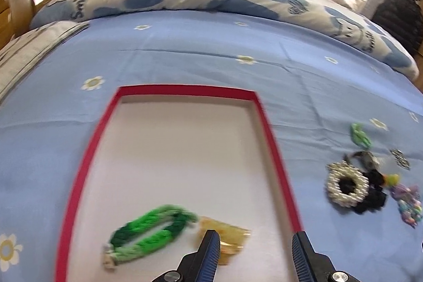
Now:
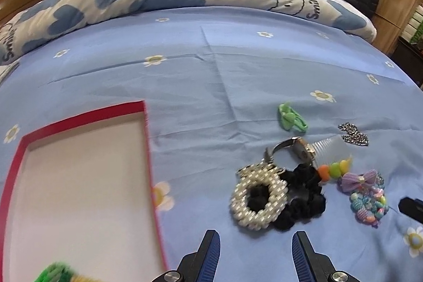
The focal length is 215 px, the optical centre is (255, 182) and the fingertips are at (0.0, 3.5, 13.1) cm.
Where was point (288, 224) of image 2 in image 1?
[363, 209]
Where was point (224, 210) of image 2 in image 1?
[321, 190]
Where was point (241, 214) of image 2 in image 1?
[336, 194]
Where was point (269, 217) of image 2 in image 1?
[358, 198]
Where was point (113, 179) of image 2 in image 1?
[229, 147]
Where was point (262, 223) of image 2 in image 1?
[353, 202]
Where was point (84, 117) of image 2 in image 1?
[189, 88]
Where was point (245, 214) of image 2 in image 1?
[339, 194]
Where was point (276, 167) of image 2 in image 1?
[355, 168]
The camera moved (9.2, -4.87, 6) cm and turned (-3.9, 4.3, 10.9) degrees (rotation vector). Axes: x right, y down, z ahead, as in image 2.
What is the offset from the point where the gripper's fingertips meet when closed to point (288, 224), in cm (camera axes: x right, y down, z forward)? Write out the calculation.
Match in image 1: (363, 209)
Lens distortion: too large to triangulate
Estimated depth ≈ 20.1 cm
Right of the camera = (x - centre x) × depth / focal length = (288 - 255) × 20.1 / 215 = 3.1 cm
Down from the camera = (y - centre y) × depth / focal length = (224 - 182) × 20.1 / 215 = 3.9 cm
Offset = (right, down, depth) - fingertips = (3.1, 3.9, 20.1) - (0.0, 3.5, 13.1) = (3.1, 0.4, 7.0) cm
Is that point where the fingertips would close? no
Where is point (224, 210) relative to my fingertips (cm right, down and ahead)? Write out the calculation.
Match in image 1: (321, 190)
Lens distortion: small
With the camera's turn undone = (321, 190) rotated by (3.9, -4.3, -10.9) degrees = (303, 165)
Disparity in x = 303 - 224 = 79 px
Pixels from centre = 303 - 255 = 48 px
Depth = (focal length × move right - pixels from centre × move ahead) / disparity = (215 × 9.2 - 48 × 6) / 79 = (1978 - 288) / 79 = 1690 / 79 = 21.4 cm
Right of the camera = (x - centre x) × depth / focal length = (224 - 255) × 21.4 / 215 = -3.1 cm
Down from the camera = (y - centre y) × depth / focal length = (210 - 182) × 21.4 / 215 = 2.8 cm
Offset = (right, down, depth) - fingertips = (-3.1, 2.8, 21.4) - (0.0, 3.5, 13.1) = (-3.1, -0.7, 8.3) cm
Is that point where the fingertips would close? no
